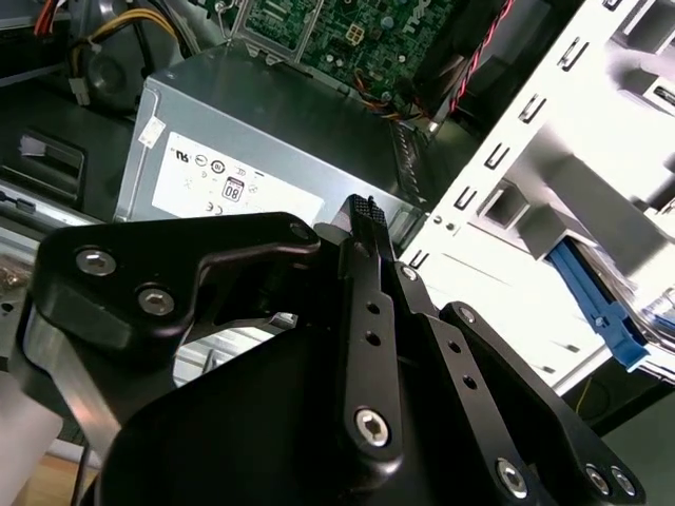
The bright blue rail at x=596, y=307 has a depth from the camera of 287 mm.
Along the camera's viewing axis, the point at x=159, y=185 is 205 mm out.
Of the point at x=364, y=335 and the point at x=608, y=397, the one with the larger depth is the point at x=608, y=397.
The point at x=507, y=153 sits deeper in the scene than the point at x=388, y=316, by 77 mm.
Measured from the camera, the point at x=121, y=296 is 69 mm away.
